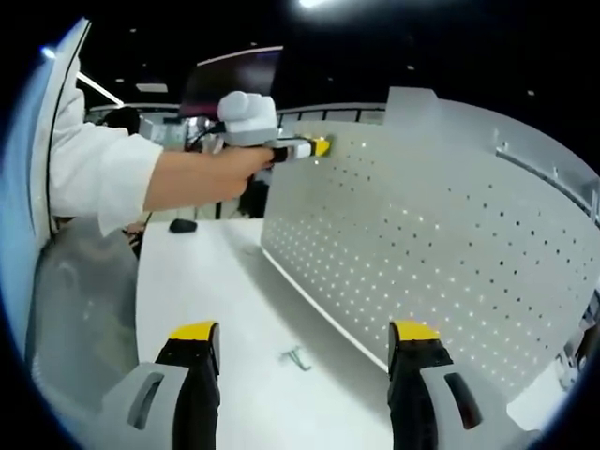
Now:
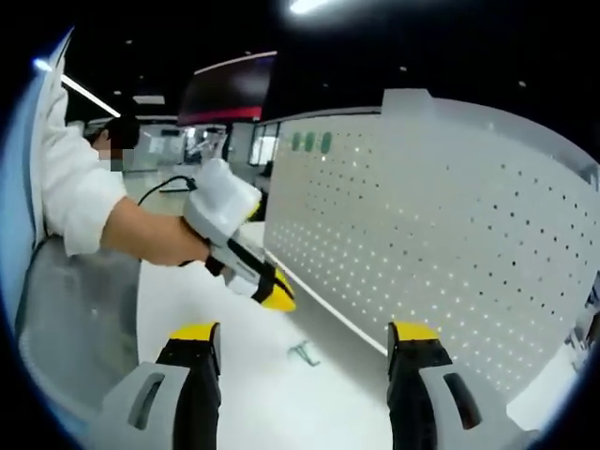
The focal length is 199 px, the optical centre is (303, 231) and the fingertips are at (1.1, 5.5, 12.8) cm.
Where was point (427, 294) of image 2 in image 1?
[426, 297]
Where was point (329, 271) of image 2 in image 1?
[327, 273]
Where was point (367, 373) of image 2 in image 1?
[358, 380]
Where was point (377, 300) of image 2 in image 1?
[375, 300]
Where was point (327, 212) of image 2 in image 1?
[329, 208]
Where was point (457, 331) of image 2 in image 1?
[454, 335]
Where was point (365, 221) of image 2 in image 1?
[367, 220]
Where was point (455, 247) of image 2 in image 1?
[458, 252]
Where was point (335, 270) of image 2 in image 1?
[333, 272]
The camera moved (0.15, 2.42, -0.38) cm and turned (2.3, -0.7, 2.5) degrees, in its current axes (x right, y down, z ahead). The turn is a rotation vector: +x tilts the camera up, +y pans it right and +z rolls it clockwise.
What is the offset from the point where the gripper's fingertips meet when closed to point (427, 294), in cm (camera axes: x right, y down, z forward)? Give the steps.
In image 1: (426, 297)
Lens distortion: too large to triangulate
Depth ≈ 22.8 cm
Right of the camera ≈ 17.1 cm
Down from the camera ≈ 8.8 cm
From the fingertips = (right, down, depth) - fingertips = (17.1, 8.8, 22.8) - (1.1, 5.5, 12.8) = (16.0, 3.3, 10.0) cm
Would closing now pinch that exact spot? no
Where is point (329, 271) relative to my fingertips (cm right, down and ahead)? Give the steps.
In image 1: (327, 273)
Lens distortion: too large to triangulate
Depth ≈ 37.7 cm
Right of the camera = (x - centre x) × depth / focal length = (329 - 303) × 37.7 / 199 = 4.9 cm
Down from the camera = (y - centre y) × depth / focal length = (271 - 231) × 37.7 / 199 = 7.6 cm
From the fingertips = (right, down, depth) - fingertips = (4.9, 7.6, 37.7) - (1.1, 5.5, 12.8) = (3.8, 2.1, 24.9) cm
Would closing now pinch that exact spot? no
